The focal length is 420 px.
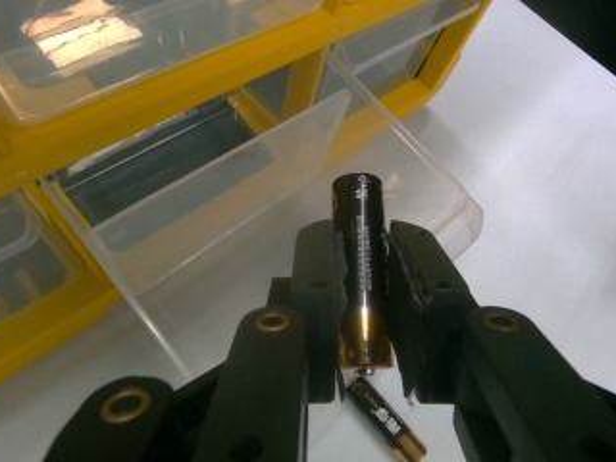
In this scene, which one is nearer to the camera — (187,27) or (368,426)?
(187,27)

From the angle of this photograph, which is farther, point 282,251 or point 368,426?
point 282,251

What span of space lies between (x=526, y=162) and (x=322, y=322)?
0.994 ft

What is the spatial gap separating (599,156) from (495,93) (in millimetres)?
100

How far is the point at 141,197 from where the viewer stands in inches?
9.14

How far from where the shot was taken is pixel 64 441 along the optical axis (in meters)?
0.05

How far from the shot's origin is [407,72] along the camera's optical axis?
0.907 feet

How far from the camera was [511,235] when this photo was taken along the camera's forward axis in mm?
284

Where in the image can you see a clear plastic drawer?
(230,181)

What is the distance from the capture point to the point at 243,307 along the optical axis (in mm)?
226

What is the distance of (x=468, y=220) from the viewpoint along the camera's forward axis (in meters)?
0.15

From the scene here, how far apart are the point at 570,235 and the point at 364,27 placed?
0.725ft

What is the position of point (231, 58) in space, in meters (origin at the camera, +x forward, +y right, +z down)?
(0.144, -0.026, -0.059)

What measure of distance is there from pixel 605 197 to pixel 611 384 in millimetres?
145

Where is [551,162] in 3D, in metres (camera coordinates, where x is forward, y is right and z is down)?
(0.322, 0.192, -0.054)

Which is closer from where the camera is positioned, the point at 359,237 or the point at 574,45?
the point at 359,237

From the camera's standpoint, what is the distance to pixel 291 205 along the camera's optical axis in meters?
0.26

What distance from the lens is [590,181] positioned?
0.32 m
